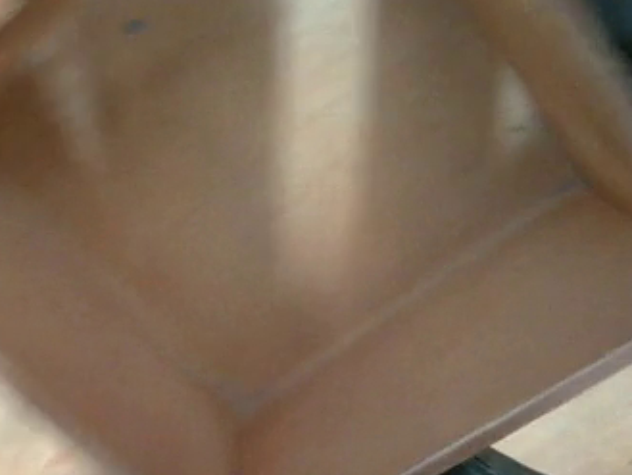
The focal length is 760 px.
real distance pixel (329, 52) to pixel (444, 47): 2 centimetres
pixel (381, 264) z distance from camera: 15 centimetres
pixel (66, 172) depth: 14 centimetres
